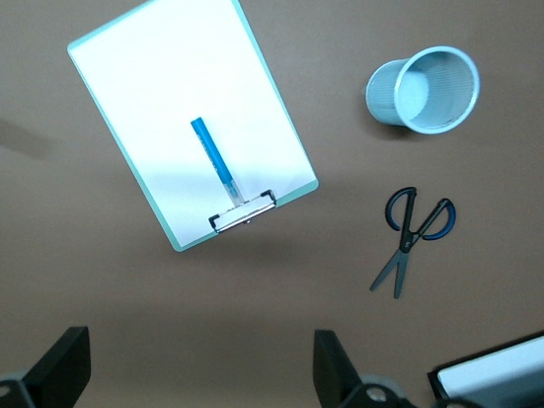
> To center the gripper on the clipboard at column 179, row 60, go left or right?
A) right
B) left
B)
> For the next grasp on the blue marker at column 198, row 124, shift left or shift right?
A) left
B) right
A)
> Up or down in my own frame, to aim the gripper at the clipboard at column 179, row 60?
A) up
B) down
A)
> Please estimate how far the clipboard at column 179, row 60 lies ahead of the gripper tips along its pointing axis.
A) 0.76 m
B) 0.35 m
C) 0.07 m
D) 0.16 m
B)
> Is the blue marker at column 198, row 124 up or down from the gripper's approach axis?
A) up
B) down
A)
